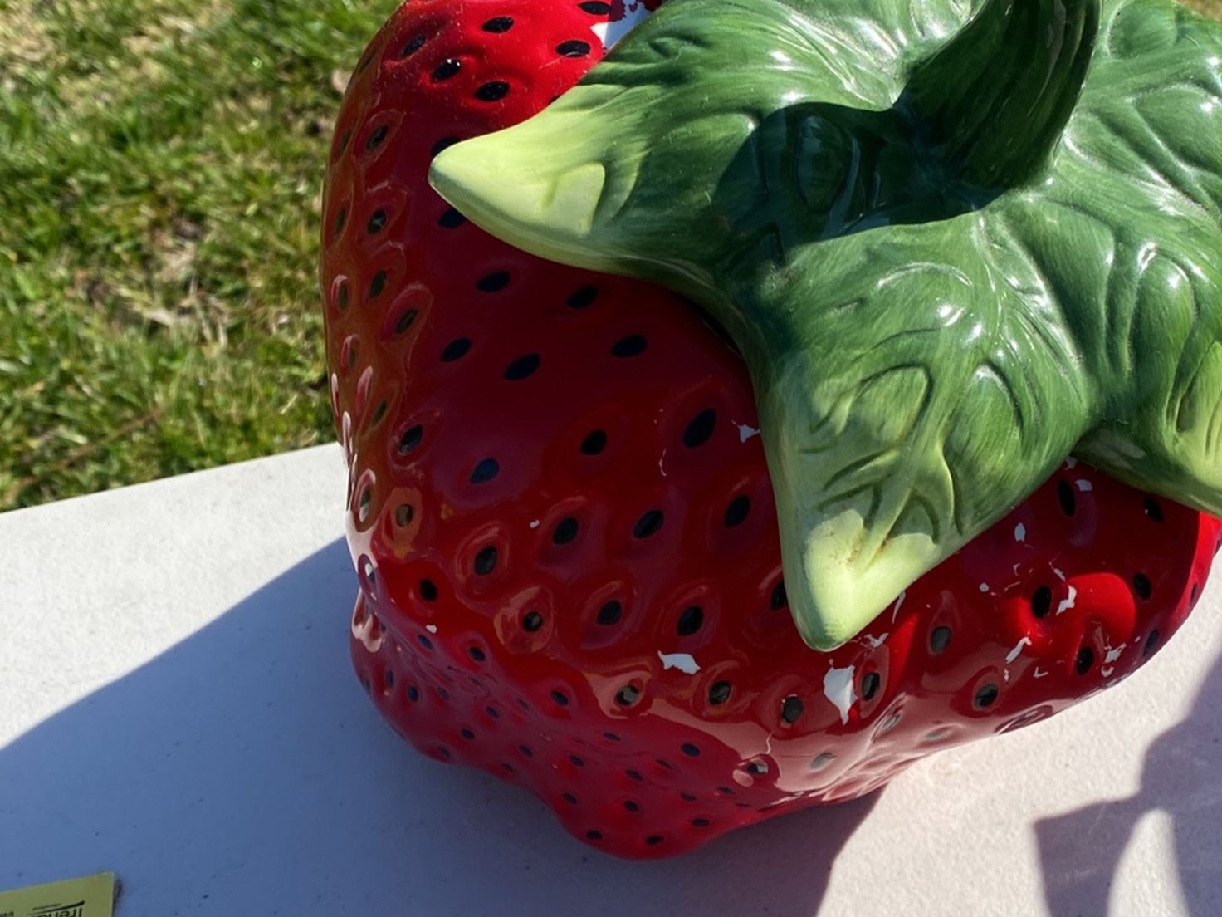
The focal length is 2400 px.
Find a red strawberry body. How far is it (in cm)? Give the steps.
Location: (641, 492)
Edges: (330, 189), (920, 755)
Size in the image = √((920 - 330)² + (755 - 189)²) = 818 px
Actual size ≈ 18.8 cm
Distance = focal length · actual size / size in the image = 2400 · 18.8 / 818 = 55.2 cm
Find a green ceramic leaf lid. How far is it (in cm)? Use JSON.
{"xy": [923, 202], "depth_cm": 51.2}
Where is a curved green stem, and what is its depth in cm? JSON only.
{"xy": [1013, 36], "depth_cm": 49.9}
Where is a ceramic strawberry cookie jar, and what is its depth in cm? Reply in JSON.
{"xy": [793, 333], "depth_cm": 49.6}
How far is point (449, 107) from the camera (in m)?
0.563
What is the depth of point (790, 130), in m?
0.499
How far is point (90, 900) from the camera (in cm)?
67.3
